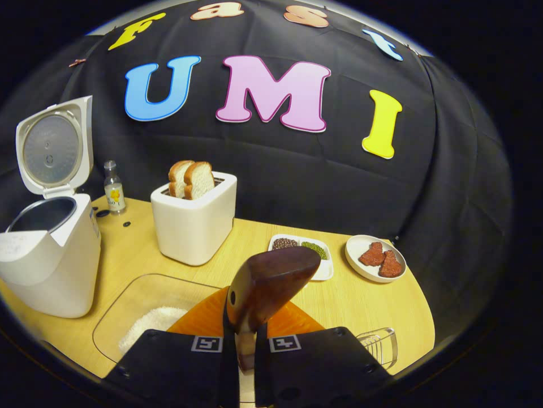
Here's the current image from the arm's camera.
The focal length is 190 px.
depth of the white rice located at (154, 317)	7 inches
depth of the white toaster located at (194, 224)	12 inches
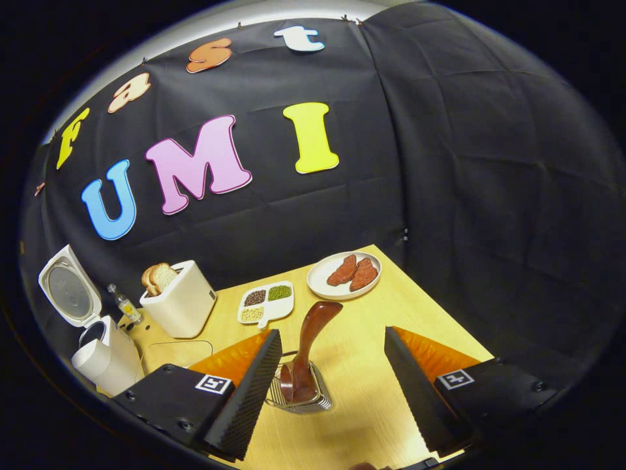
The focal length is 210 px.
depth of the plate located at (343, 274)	21 inches
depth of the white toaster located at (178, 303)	16 inches
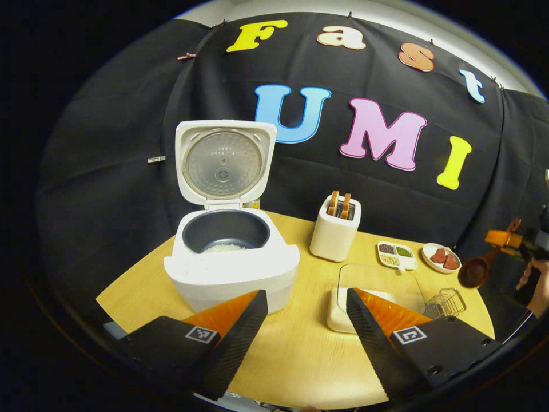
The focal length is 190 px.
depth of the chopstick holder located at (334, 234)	19 inches
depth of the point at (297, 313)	14 inches
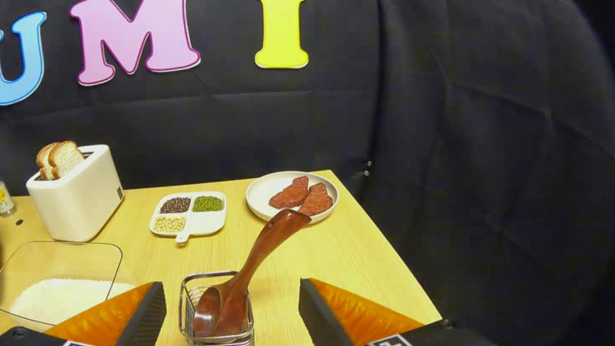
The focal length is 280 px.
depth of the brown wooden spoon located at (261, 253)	10 inches
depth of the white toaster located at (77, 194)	14 inches
